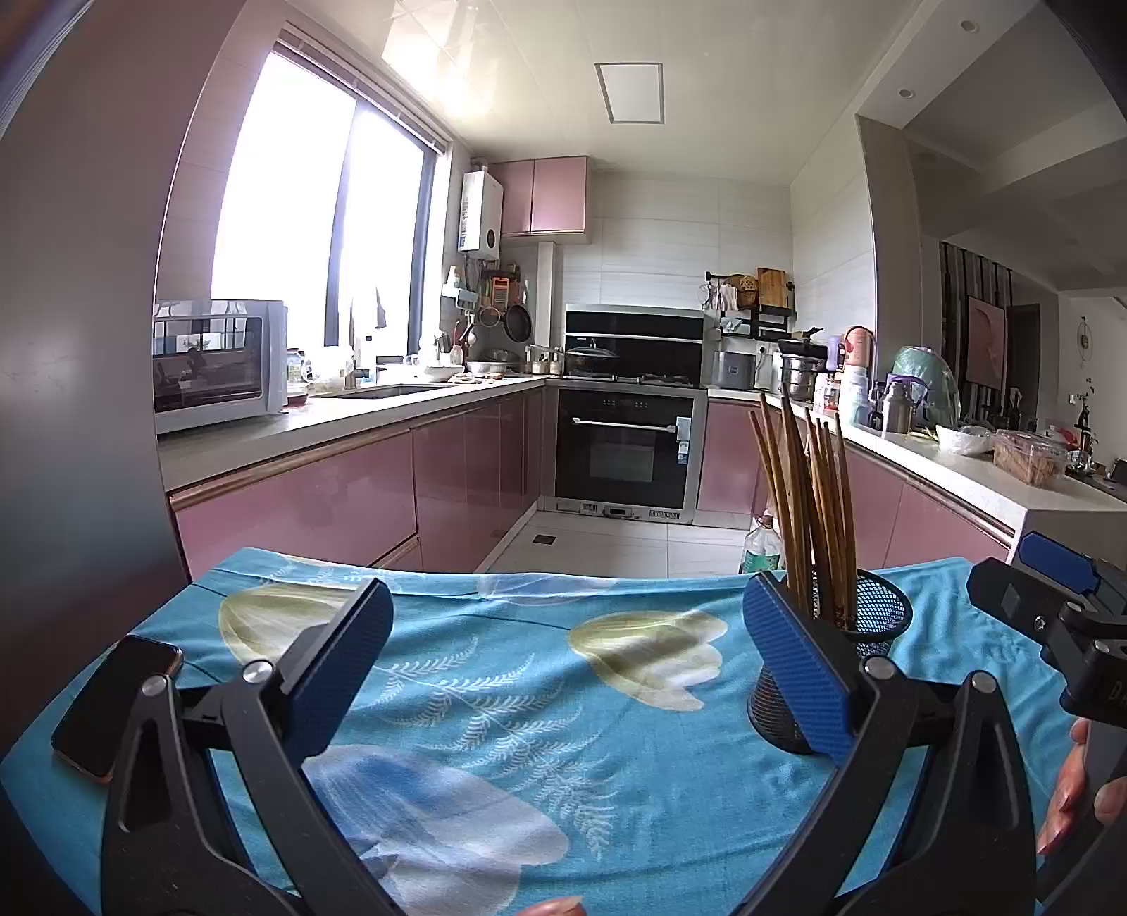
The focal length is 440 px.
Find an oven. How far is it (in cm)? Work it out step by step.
Position in the image: (627, 443)
Opposite edges: (549, 443), (700, 457)
Span in pixels = sqrt((700 - 549)^2 + (457 - 443)^2) = 152 px
True span ≈ 87.1 cm
Distance from the camera = focal length * true span / span in pixels = 440 * 87.1 / 152 = 252.1 cm
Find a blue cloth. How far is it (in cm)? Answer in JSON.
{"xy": [537, 735], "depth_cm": 22.6}
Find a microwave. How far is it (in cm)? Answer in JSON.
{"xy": [217, 351], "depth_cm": 62.9}
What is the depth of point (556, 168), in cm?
242.9
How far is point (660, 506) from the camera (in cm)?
248.4
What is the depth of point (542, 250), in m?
2.76
